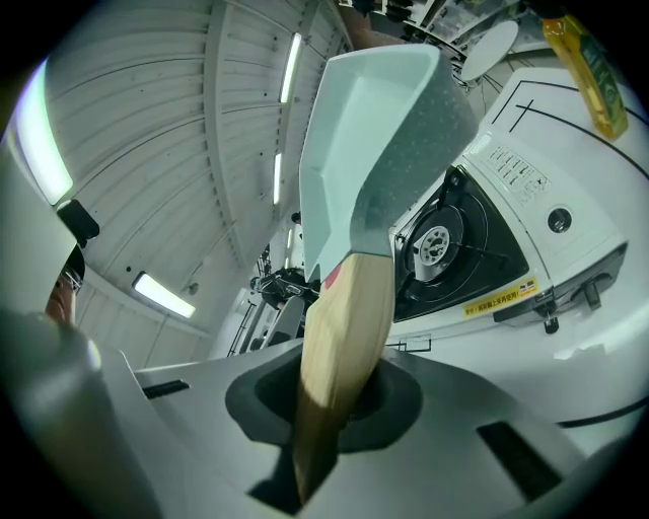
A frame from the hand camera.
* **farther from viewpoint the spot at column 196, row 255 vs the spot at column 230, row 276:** spot at column 230, row 276
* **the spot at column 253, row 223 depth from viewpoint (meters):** 3.93
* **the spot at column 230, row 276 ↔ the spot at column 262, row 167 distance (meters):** 2.88
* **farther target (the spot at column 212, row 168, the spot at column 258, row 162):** spot at column 258, row 162
